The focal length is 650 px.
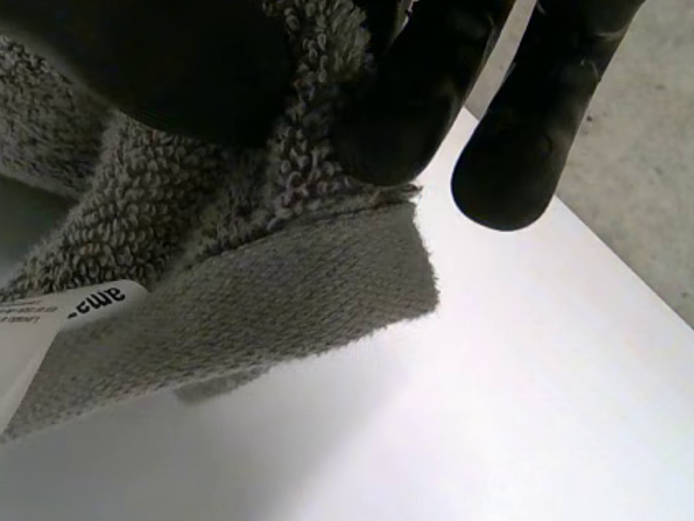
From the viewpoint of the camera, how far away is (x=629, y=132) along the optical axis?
25.33 inches

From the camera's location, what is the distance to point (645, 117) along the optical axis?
0.633 m

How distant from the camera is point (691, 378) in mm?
553

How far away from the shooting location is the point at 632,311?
0.581 m

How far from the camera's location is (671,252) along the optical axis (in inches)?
25.65

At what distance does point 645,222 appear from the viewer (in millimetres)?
656

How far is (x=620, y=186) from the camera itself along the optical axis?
0.659 m

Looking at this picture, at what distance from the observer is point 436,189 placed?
1.758 feet

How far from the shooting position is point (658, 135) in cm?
63.1

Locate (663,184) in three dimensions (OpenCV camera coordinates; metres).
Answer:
(0.302, -0.073, 0.640)
